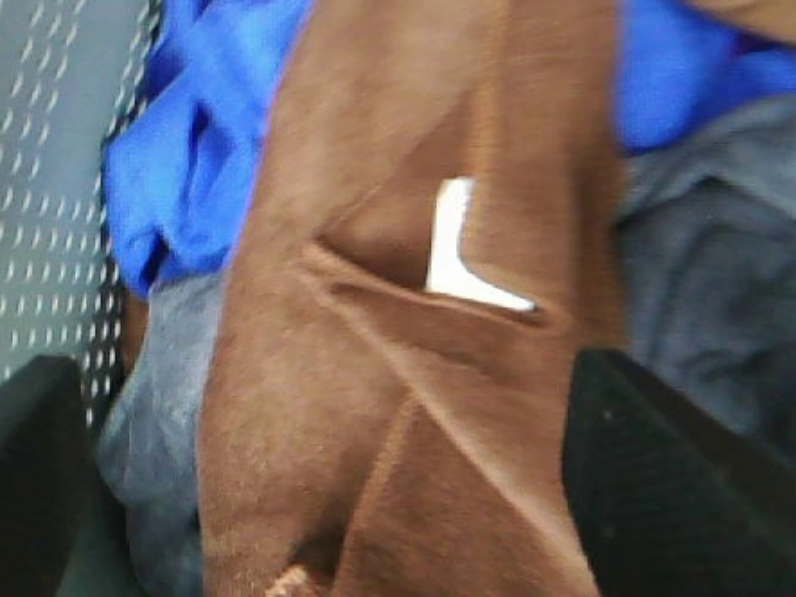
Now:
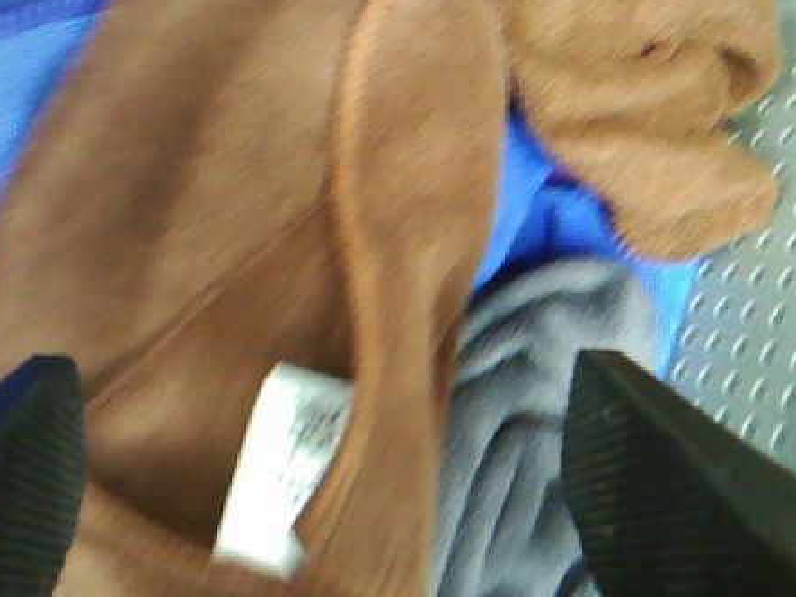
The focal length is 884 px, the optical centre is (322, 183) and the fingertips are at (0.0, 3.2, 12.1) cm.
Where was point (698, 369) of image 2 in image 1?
out of view
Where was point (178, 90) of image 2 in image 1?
[371, 16]
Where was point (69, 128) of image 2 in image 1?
[304, 53]
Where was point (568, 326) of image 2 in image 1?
[754, 151]
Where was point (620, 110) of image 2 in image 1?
out of view
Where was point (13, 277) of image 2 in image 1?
[285, 149]
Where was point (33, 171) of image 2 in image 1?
[286, 85]
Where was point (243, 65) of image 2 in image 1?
out of view
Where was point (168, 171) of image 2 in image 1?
[373, 69]
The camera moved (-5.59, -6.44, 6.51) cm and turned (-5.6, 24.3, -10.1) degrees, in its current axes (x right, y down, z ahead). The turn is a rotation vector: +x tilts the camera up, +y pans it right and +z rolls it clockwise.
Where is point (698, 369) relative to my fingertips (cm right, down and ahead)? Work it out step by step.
In image 1: out of view, so can't triangulate
Depth ≈ 25.6 cm
Right of the camera = (x - centre x) * depth / focal length = (698 - 322) * 25.6 / 884 = 10.9 cm
Down from the camera = (y - centre y) * depth / focal length = (369 - 183) * 25.6 / 884 = 5.4 cm
From the fingertips = (right, down, depth) - fingertips = (10.9, 5.4, 25.6) - (0.0, 3.2, 12.1) = (10.9, 2.2, 13.5) cm
Between the fingers? no
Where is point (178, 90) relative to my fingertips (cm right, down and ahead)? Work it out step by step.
In image 1: (371, 16)
Lens distortion: small
With the camera's turn undone = (371, 16) rotated by (5.6, -24.3, 10.1) degrees = (19, -113)
Disparity in y = -113 - 90 = -203 px
Pixels from centre = -113 - 183 = -296 px
Depth = (focal length * move down - pixels from centre * move ahead) / disparity = (884 * (-6.44) - (-296) * 6.51) / (-203) = (-5692.96 - (-1926.96)) / (-203) = -3766 / (-203) = 18.6 cm
Right of the camera = (x - centre x) * depth / focal length = (178 - 322) * 18.6 / 884 = -3.0 cm
Down from the camera = (y - centre y) * depth / focal length = (90 - 183) * 18.6 / 884 = -2.0 cm
From the fingertips = (right, down, depth) - fingertips = (-3.0, -2.0, 18.6) - (0.0, 3.2, 12.1) = (-3.0, -5.2, 6.5) cm
Between the fingers? no
